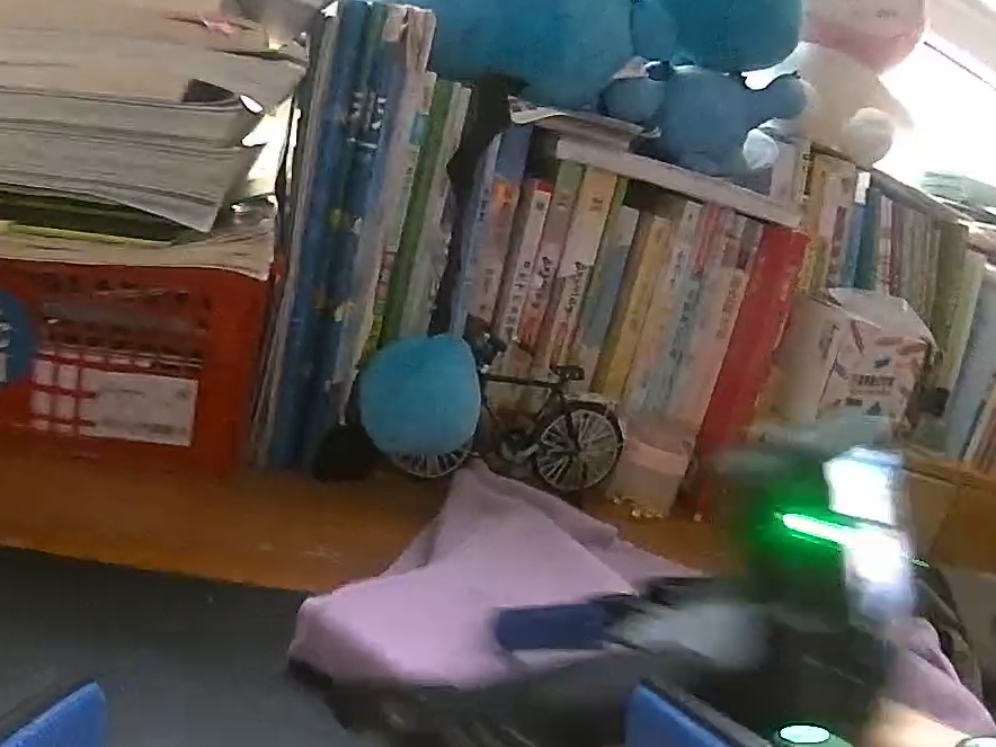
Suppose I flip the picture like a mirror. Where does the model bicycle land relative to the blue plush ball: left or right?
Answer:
Left.
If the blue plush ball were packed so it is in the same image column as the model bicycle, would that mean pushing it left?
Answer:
No.
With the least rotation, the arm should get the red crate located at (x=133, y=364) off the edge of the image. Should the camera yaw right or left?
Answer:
Right.
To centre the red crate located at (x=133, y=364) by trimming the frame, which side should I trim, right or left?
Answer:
Right.
